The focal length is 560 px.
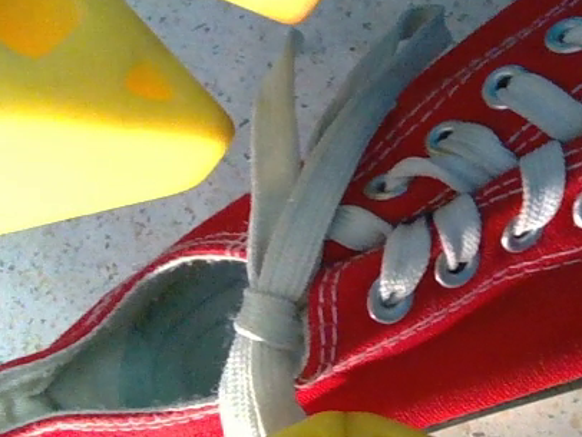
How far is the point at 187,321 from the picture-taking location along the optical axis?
144mm

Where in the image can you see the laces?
[310,156]

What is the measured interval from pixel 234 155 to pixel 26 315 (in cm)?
12.1

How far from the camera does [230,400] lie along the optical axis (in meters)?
0.102

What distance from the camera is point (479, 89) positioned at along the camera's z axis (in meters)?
0.113

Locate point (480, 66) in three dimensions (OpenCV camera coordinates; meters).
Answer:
(0.040, -0.032, 0.115)

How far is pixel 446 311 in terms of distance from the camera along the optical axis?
10.8cm

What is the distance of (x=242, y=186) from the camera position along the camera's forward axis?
198 millimetres

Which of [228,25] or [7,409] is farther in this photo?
[228,25]

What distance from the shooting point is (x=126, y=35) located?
63 millimetres

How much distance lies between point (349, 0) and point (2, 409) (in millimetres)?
156

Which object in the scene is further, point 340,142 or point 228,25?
point 228,25

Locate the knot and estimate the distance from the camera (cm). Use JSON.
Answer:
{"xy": [260, 314], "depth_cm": 9.9}

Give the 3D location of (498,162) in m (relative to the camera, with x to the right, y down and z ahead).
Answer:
(0.039, -0.011, 0.103)

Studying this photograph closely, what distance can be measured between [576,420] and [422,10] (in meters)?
0.108

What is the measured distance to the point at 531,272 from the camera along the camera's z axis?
0.365 ft

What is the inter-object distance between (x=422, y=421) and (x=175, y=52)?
17.0 cm

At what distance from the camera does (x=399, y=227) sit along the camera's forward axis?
103mm

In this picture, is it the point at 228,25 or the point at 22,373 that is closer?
the point at 22,373
